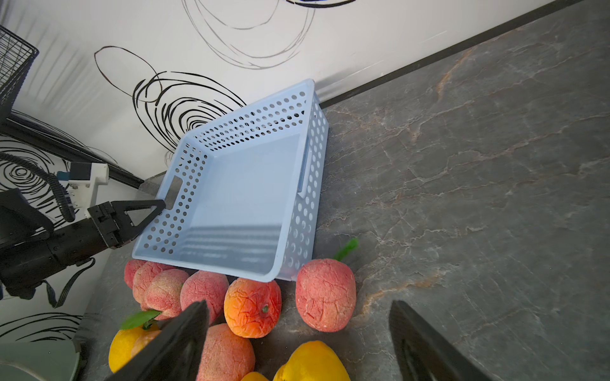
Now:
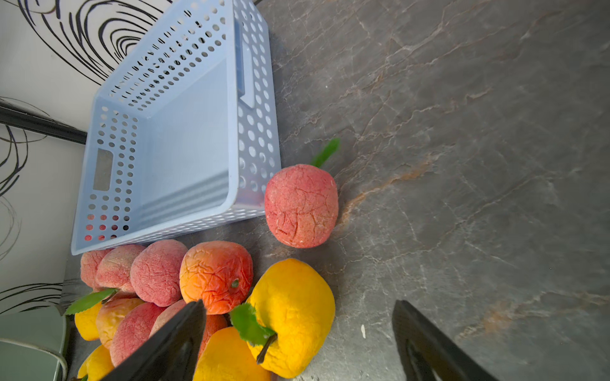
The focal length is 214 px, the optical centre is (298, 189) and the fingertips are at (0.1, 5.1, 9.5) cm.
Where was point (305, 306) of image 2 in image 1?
out of view
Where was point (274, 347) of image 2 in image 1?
out of view
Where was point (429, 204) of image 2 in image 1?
[438, 313]
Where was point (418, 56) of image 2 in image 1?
[429, 187]
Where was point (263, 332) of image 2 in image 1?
out of view
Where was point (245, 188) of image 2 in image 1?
[284, 264]
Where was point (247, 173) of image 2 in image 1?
[288, 251]
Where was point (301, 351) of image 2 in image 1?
out of view
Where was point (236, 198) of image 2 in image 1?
[278, 273]
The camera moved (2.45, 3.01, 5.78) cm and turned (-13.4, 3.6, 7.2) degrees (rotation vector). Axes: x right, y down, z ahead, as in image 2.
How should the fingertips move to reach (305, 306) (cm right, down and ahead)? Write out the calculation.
Match in image 1: out of view, so can't triangulate
Depth ≈ 14.3 cm
Right of the camera ≈ 0.5 cm
Down from the camera ≈ 7.3 cm
From the fingertips = (right, down, depth) - fingertips = (0.5, 7.3, 14.3) - (0.1, 5.1, 9.5) = (0.4, 2.2, 4.8) cm
If I closed now, would that point be between the fingertips? no
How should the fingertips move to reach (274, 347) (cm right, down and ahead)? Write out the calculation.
Match in image 1: out of view, so can't triangulate
Depth ≈ 14.3 cm
Right of the camera ≈ -1.6 cm
Down from the camera ≈ 9.9 cm
From the fingertips = (right, down, depth) - fingertips = (-1.6, 9.9, 14.3) - (0.1, 5.1, 9.5) = (-1.7, 4.8, 4.8) cm
If I closed now, would that point be between the fingertips? no
